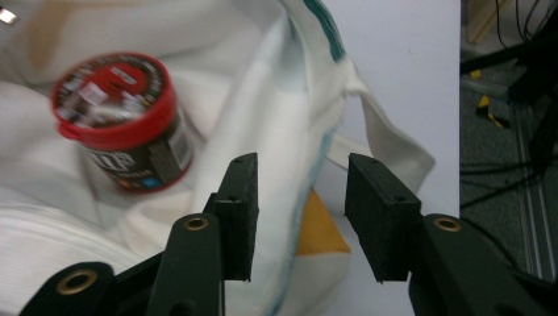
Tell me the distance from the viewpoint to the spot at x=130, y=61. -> The depth is 17.0 centimeters.
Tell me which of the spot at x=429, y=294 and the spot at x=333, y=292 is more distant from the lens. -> The spot at x=333, y=292 is further.
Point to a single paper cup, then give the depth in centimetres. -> No single paper cup in view, so I can't say.
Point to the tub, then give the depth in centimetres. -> x=121, y=119, 14.8 centimeters
